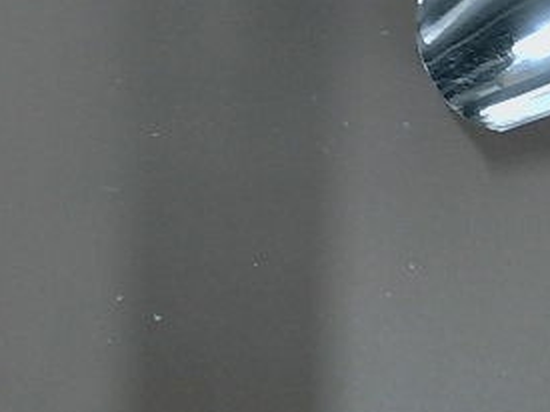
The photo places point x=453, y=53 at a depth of 39.2 cm.
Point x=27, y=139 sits 44.4 cm from the camera.
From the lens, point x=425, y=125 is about 41.1 cm away.
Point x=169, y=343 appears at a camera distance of 43.5 cm.
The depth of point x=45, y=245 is 44.4 cm.
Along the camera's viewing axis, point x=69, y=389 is 44.4 cm out.
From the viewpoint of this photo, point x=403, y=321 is 41.6 cm away.
